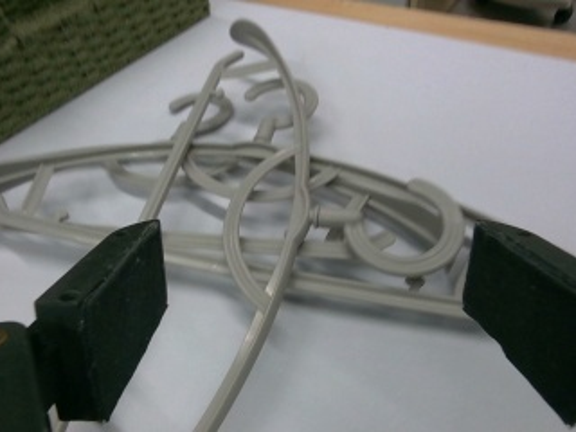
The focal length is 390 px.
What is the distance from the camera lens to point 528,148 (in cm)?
28.8

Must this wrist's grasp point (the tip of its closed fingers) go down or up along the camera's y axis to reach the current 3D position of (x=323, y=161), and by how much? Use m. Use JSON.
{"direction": "up", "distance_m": 0.044}

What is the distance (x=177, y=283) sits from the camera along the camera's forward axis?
24.4 cm

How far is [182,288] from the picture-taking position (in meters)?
0.241

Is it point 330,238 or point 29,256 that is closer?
point 330,238

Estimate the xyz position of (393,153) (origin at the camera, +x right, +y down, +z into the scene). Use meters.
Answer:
(0.080, -0.047, 0.300)

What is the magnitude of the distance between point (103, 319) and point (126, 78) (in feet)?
1.355

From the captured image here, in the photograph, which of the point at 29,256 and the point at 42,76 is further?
the point at 42,76

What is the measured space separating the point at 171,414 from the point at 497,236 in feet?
0.579

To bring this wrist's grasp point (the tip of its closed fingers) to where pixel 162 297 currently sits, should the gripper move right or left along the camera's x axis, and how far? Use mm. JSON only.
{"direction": "left", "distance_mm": 38}

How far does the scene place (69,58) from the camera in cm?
38.3

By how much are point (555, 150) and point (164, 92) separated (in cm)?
34.3

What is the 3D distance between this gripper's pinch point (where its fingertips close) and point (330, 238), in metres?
0.124

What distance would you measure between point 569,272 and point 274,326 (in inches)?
6.53

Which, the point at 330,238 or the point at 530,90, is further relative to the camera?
the point at 530,90

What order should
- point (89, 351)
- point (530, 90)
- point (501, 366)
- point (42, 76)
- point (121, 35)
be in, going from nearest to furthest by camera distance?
point (89, 351)
point (501, 366)
point (530, 90)
point (42, 76)
point (121, 35)

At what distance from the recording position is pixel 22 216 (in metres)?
0.254

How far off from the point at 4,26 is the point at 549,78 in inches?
18.65

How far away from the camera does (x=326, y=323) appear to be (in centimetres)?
21.8

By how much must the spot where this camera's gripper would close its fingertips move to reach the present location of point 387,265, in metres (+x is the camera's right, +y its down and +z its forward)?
(0.046, 0.020, 0.095)

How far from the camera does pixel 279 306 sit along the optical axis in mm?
225

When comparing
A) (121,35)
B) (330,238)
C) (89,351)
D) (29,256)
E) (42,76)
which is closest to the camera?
(89,351)

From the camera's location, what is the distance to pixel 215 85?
316mm

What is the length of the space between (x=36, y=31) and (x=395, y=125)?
1.094 ft

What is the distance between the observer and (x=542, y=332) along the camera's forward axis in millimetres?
77

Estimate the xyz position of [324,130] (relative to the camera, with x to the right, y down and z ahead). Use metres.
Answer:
(0.031, -0.071, 0.326)

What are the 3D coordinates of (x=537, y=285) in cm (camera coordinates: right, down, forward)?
(4.9, 1.4, 7.8)
